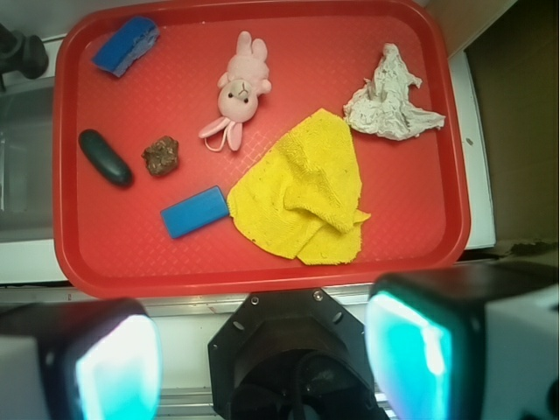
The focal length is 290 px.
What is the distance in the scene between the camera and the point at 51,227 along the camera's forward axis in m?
0.303

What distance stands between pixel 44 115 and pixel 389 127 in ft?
1.246

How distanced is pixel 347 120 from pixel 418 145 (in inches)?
3.20

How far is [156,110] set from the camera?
30.0cm

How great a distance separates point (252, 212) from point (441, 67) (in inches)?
9.93

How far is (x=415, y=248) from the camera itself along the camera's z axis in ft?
0.957

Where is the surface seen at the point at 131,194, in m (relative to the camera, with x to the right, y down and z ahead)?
(-0.138, -0.020, 0.294)

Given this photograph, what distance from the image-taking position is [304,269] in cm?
28.5

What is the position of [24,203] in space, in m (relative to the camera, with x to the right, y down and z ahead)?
(-0.272, -0.012, 0.305)

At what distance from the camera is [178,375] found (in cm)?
28.8

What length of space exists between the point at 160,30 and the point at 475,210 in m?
0.395

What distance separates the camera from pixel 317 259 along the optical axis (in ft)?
0.929

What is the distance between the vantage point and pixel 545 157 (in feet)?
0.761

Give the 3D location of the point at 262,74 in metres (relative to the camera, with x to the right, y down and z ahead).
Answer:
(-0.004, -0.139, 0.285)

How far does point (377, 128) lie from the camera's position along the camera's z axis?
0.290 metres

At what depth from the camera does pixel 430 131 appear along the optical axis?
0.984 feet

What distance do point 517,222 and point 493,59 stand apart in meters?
0.168

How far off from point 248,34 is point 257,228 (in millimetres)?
202
